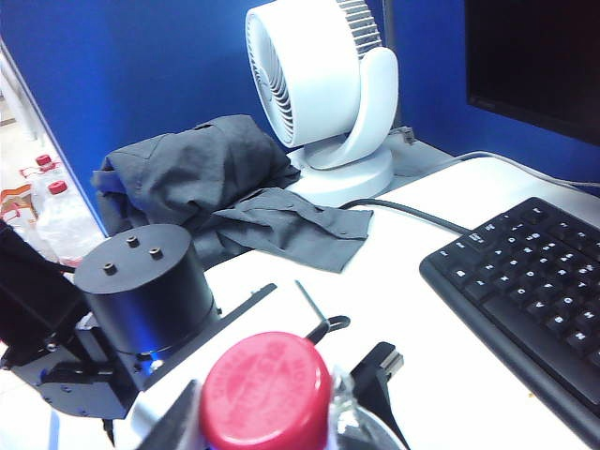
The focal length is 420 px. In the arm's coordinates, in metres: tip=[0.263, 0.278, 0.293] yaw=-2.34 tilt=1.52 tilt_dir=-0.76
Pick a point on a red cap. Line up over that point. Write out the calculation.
Red cap: pixel (267, 394)
Going straight down, the gripper lands at: (265, 389)
Error right in the picture ≈ 0.002 m
Error up in the picture ≈ -0.004 m
Picture right, in the arm's axes = (cos(yaw), sin(yaw)) = (cos(-2.34), sin(-2.34)) = (-0.696, -0.718)
Picture up, in the arm's axes = (-sin(yaw), cos(yaw)) = (0.718, -0.696)
Move = error right * picture right + error up * picture up = 0.002 * (-0.696, -0.718) + (-0.004) * (0.718, -0.696) = (-0.004, 0.001) m
Goal = tip + move = (0.263, 0.278) + (-0.004, 0.001) = (0.259, 0.279) m
Length of the move = sqrt((-0.004)^2 + 0.001^2) = 0.004 m
Lined up to begin with (within 0.02 m)? 0.004 < 0.02, so yes
